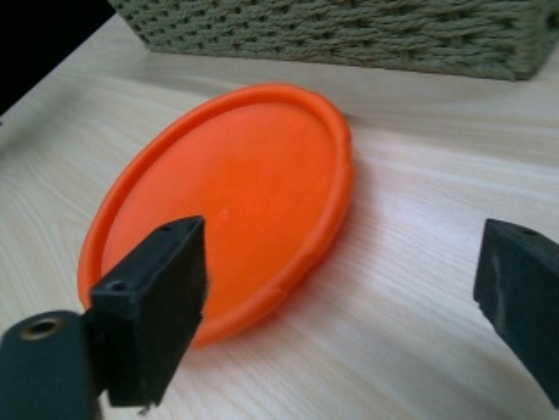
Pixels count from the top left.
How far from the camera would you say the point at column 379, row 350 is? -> 127 millimetres
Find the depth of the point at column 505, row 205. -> 134 millimetres
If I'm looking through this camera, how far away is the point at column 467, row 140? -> 157 millimetres
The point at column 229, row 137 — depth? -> 226 millimetres
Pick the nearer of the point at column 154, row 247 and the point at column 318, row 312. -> the point at column 154, row 247
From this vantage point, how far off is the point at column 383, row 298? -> 137 millimetres
